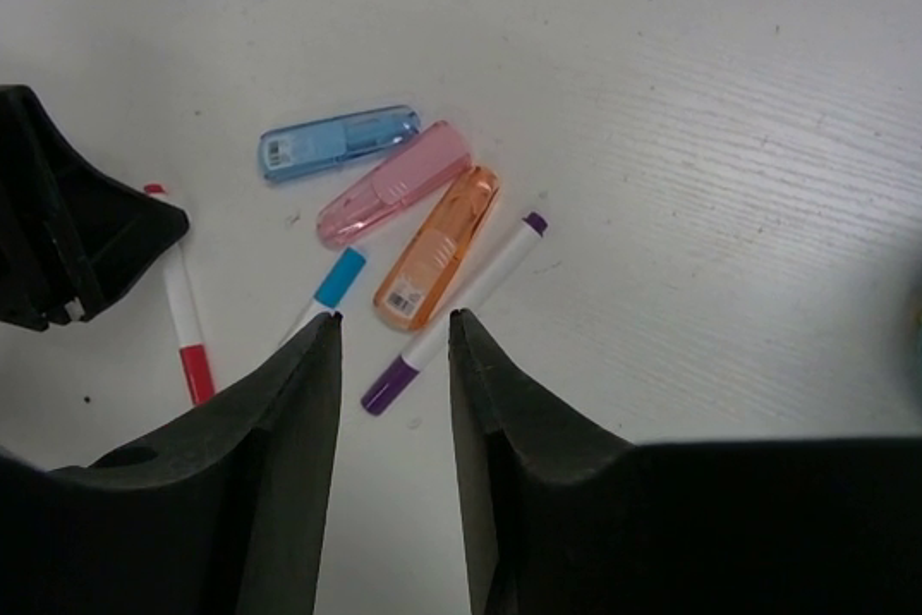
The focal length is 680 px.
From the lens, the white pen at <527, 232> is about 0.31m away.
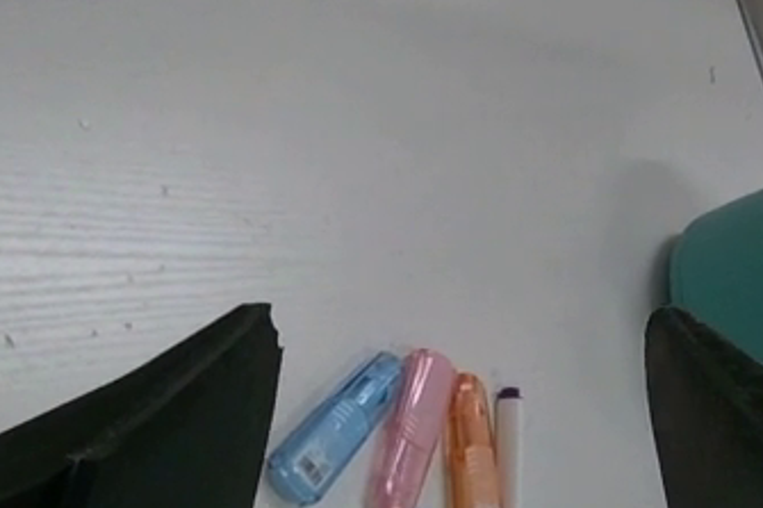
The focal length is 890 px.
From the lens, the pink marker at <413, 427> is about 0.41m away.
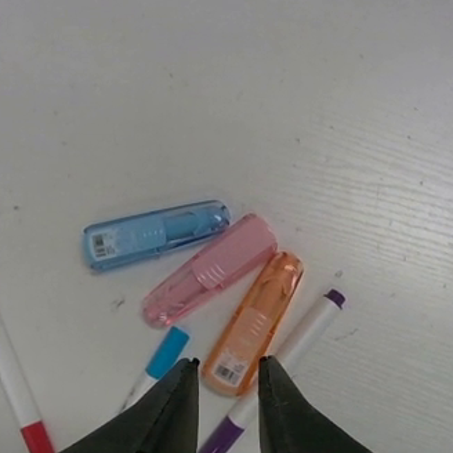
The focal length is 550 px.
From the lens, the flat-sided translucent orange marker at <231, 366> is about 0.30m away.
